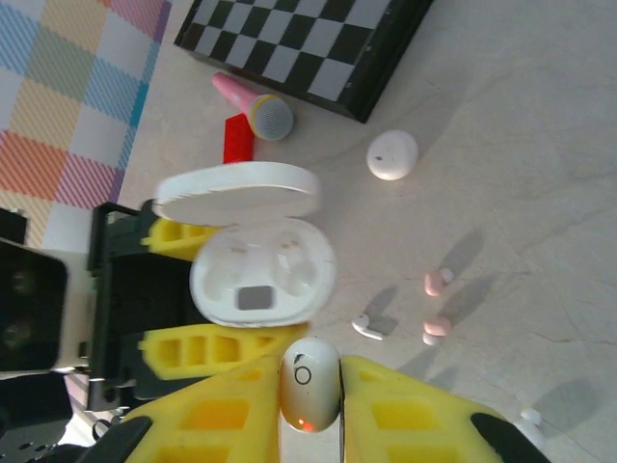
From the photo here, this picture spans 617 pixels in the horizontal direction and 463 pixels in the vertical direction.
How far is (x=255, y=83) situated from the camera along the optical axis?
1.661 feet

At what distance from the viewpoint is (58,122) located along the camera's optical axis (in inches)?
24.41

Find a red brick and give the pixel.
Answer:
[238,139]

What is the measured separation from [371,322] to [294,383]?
0.943ft

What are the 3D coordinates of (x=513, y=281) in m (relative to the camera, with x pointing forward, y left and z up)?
(0.300, -0.167, -0.039)

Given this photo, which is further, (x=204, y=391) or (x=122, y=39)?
(x=122, y=39)

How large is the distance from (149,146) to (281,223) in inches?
22.43

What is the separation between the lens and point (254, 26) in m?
0.476

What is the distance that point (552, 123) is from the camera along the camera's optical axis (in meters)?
0.306

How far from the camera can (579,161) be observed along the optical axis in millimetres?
290

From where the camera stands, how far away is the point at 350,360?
8.5 centimetres

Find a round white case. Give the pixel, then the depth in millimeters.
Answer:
(391,154), 357 millimeters

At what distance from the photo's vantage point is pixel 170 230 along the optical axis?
16.5 cm

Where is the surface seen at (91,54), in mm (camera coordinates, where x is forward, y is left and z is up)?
(645, 366, 307)

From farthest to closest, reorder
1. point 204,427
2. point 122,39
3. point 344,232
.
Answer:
point 122,39 → point 344,232 → point 204,427

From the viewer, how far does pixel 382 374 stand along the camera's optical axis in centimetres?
7.8

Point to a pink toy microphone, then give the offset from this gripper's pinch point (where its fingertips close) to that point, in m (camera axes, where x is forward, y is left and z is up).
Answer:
[254, 104], offset (0.342, 0.059, 0.183)

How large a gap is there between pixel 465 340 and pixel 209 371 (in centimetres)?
24.2

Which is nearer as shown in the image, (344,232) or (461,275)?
(461,275)

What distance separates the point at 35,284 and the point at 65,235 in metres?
0.610
